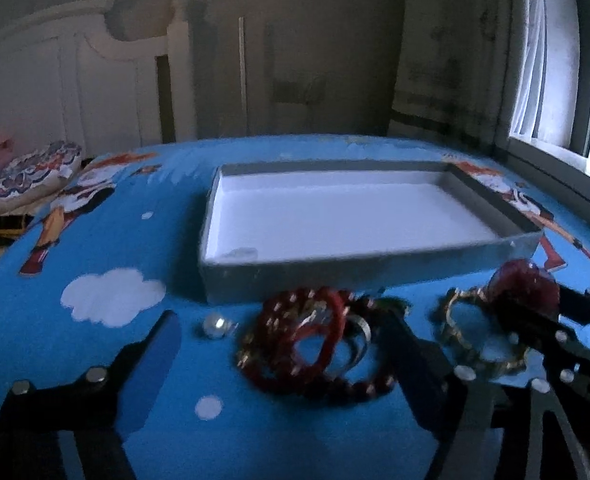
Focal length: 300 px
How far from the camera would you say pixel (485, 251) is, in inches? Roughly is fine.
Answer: 8in.
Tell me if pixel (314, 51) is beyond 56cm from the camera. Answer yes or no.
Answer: Yes.
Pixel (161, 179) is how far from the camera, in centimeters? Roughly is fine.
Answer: 35cm.
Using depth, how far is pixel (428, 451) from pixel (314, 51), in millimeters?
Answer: 1050mm.
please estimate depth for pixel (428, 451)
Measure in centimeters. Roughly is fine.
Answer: 10cm.
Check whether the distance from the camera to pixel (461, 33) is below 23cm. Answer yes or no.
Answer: No.
